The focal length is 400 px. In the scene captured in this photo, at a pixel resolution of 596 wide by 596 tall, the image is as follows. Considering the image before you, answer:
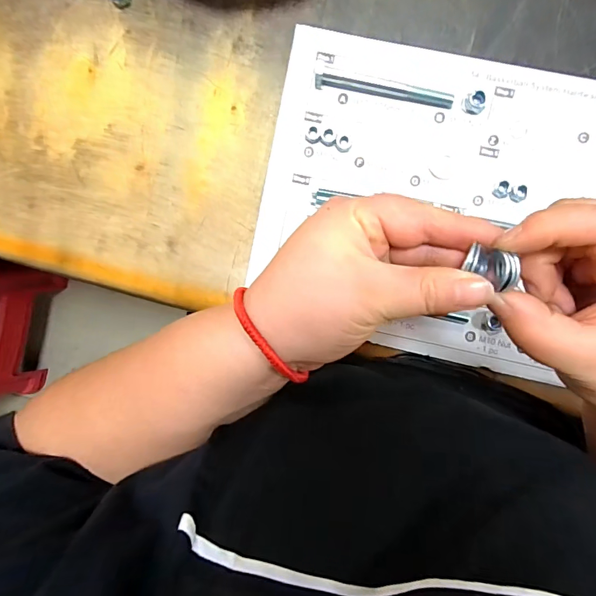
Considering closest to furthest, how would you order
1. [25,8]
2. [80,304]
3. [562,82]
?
[562,82] → [25,8] → [80,304]

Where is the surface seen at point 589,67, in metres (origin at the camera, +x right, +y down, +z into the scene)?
(0.231, -0.182, 0.308)

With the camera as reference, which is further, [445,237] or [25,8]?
[25,8]

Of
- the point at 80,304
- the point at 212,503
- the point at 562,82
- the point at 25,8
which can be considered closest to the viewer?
the point at 212,503

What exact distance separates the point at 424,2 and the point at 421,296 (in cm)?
27.4

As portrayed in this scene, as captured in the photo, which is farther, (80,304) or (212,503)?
(80,304)

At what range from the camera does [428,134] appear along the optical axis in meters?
0.321

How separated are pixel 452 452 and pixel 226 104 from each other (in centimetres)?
31.1

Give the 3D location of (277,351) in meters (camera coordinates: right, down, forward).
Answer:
(-0.009, 0.026, 0.190)

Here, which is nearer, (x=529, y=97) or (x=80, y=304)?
(x=529, y=97)

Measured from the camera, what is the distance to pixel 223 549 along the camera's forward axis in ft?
0.511

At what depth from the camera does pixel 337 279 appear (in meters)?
0.180

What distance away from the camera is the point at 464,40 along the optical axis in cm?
31.4

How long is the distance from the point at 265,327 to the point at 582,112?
310mm

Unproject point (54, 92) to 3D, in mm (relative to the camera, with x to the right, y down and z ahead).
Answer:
(-209, -176, 352)

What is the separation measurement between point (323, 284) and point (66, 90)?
0.320m

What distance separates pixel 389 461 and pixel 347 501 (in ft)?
0.102

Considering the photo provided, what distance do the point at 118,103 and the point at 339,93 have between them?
0.188 metres

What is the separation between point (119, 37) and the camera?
0.341 metres

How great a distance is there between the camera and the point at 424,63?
1.037ft

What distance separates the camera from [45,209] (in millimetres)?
366

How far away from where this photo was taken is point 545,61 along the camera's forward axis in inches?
12.21

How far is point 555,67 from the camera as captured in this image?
0.310m
